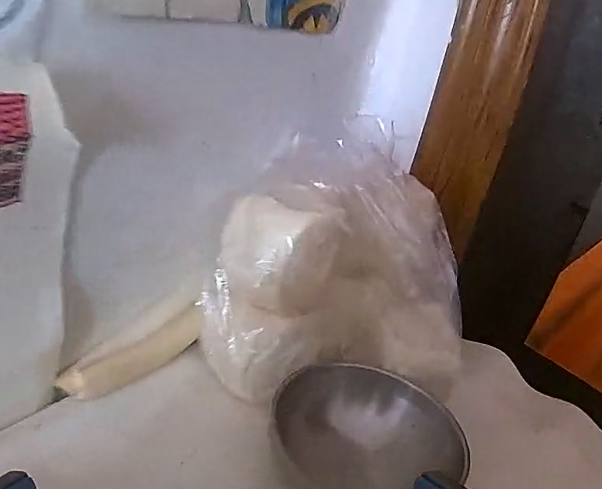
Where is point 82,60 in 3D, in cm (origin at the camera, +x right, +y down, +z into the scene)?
(-10.6, -9.6, 26.8)

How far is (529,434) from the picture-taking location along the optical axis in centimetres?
44.5

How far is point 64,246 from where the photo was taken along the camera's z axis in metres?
0.31

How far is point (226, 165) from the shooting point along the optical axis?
1.367 feet

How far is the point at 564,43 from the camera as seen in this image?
63.7cm

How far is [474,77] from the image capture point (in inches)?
19.51

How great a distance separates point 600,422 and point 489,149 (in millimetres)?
464

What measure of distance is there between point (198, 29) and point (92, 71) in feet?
0.26

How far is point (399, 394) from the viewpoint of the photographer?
376 mm

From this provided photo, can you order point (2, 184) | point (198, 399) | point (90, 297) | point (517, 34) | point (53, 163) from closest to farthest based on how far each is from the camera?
1. point (2, 184)
2. point (53, 163)
3. point (90, 297)
4. point (198, 399)
5. point (517, 34)

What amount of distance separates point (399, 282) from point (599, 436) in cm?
28.0

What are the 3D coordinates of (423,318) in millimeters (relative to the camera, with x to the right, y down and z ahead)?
(82, 47, 378)

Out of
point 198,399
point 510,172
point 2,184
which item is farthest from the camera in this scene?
point 510,172

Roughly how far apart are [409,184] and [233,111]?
14.8cm

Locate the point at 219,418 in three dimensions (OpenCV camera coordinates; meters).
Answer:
(-0.053, 0.116, 0.371)

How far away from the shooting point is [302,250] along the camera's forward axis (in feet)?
1.14

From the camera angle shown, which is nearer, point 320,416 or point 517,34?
point 320,416

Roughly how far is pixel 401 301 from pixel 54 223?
21.9 cm

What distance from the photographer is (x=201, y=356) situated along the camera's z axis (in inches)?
16.25

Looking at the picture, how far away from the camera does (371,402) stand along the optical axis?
37.2 cm

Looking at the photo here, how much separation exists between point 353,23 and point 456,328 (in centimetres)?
27.4

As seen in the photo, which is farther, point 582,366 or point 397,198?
point 582,366

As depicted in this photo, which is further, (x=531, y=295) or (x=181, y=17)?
(x=531, y=295)
